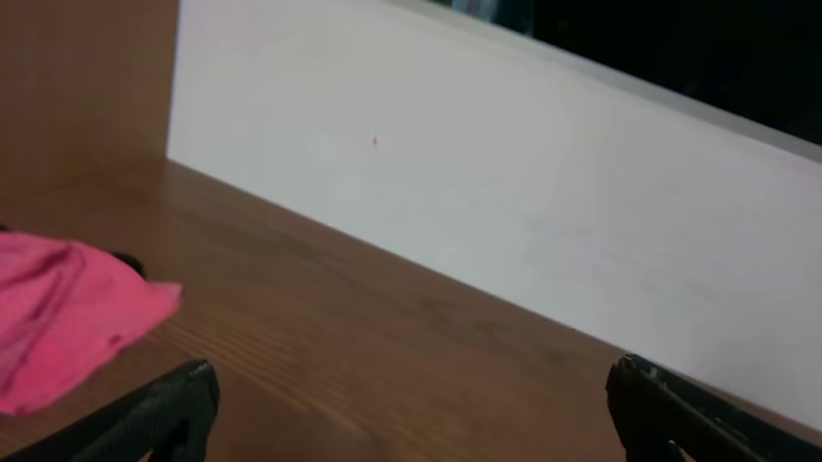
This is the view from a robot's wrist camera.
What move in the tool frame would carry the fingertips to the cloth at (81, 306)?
12.6in left, 6.6in down, 10.0in forward
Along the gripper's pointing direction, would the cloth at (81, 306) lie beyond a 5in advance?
yes
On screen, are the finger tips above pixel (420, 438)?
yes
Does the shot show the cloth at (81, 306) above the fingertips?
yes
